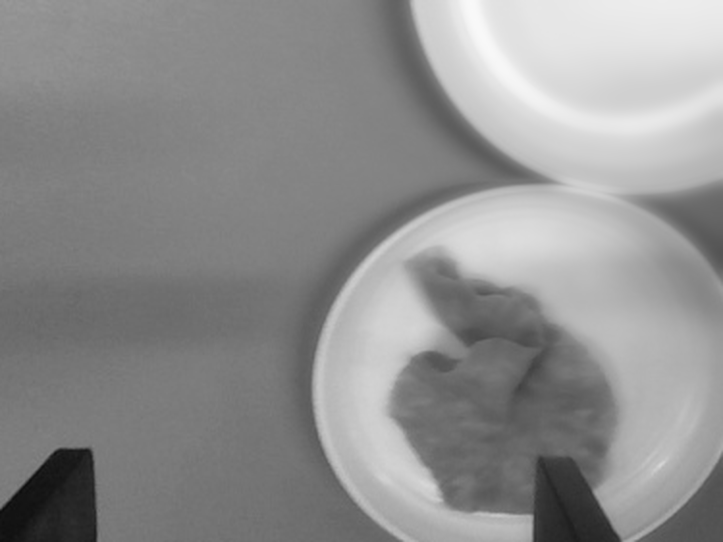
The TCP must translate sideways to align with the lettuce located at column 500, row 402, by 0.075 m right.
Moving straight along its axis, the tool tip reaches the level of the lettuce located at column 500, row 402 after 0.185 m.
